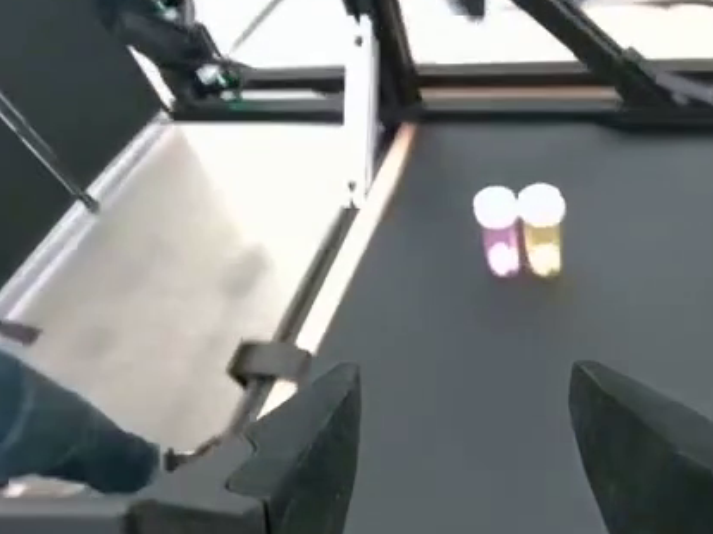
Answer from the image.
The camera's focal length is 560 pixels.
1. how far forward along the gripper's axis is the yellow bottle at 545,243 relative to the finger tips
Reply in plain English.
Projected onto the approach axis, the distance from the fingertips to the yellow bottle at 545,243 comes to 25.4 centimetres.
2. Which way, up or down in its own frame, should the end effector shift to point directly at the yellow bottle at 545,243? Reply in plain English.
To aim directly at the yellow bottle at 545,243, the end effector must shift, in its own frame, down.
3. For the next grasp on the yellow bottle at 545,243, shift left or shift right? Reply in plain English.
In the photo, the yellow bottle at 545,243 is found to the right of the gripper.
